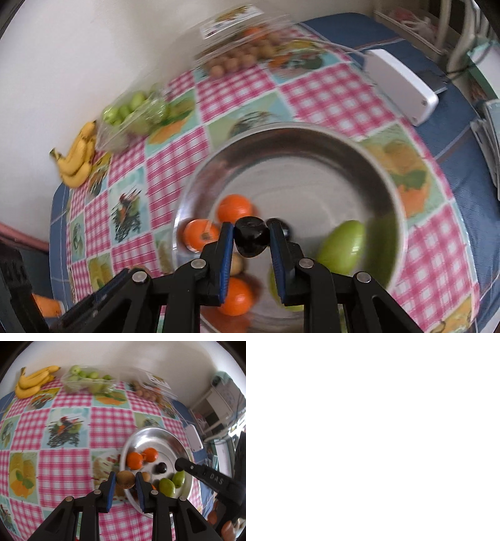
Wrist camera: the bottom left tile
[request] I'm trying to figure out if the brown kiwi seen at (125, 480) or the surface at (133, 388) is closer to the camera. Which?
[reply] the brown kiwi seen at (125, 480)
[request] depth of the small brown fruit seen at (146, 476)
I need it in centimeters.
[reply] around 19.2 cm
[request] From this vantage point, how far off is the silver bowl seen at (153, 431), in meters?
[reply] around 0.244 m
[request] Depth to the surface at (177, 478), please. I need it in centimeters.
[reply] around 21.3 cm
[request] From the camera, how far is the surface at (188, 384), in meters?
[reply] around 0.350 m
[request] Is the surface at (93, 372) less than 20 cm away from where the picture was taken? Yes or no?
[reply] no
